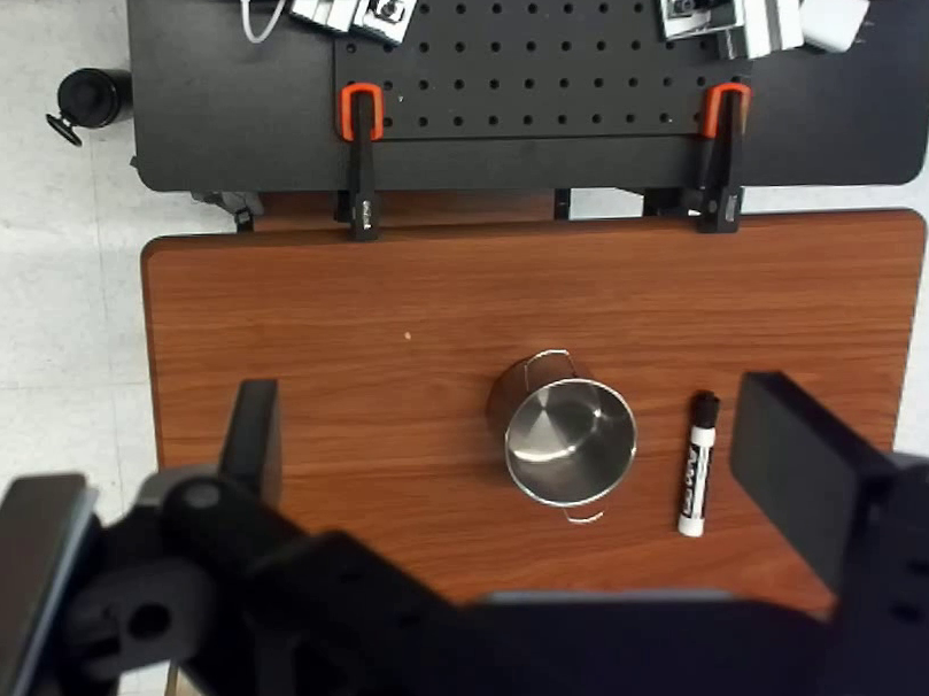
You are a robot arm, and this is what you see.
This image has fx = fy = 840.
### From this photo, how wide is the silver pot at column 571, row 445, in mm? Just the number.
116

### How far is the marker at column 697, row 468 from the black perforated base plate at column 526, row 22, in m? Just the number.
0.382

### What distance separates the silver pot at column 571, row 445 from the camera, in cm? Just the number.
66.7

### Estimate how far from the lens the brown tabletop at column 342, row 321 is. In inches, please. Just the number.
25.2

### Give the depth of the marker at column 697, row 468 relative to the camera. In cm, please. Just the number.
69.2

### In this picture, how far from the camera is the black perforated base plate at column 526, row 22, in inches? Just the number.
23.7

